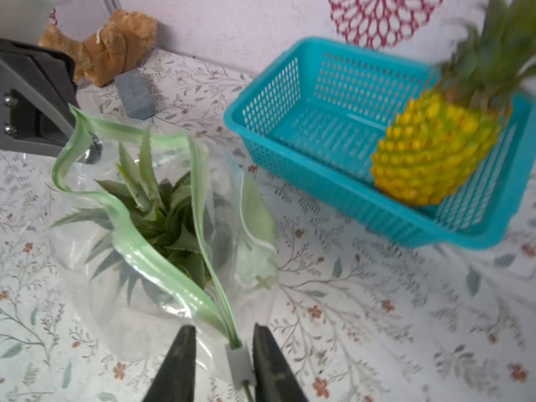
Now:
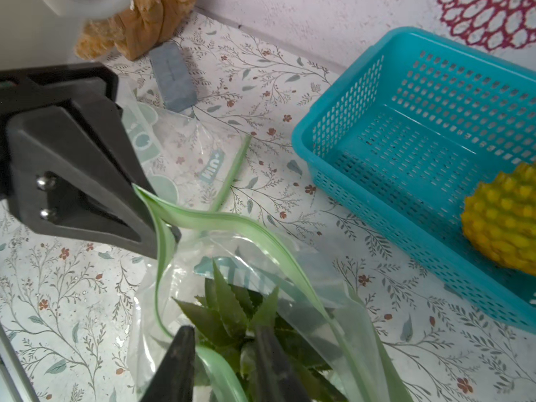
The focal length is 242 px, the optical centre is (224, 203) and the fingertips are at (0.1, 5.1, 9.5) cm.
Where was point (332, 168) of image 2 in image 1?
[263, 138]
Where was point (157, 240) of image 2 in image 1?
[73, 132]
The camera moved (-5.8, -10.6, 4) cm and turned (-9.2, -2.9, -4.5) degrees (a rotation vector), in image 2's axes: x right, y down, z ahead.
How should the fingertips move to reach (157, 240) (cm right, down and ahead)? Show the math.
Match in image 1: (73, 132)
Lens distortion: small
Without the rotation = (73, 132) rotated by (9.2, 2.9, 4.5) degrees = (88, 78)
Parallax in y = 78 - 240 = -162 px
Pixels from centre = 78 - 203 = -125 px
Depth = (focal length * move down - pixels from centre * move ahead) / parallax = (242 * (-10.6) - (-125) * 4) / (-162) = (-2565.2 - (-500)) / (-162) = -2065.2 / (-162) = 12.7 cm
Right of the camera ≈ -3.6 cm
Down from the camera ≈ 1.8 cm
Offset = (right, down, depth) - fingertips = (-3.6, 1.8, 12.7) - (0.1, 5.1, 9.5) = (-3.7, -3.3, 3.2) cm
If I closed now, would that point be between the fingertips? no
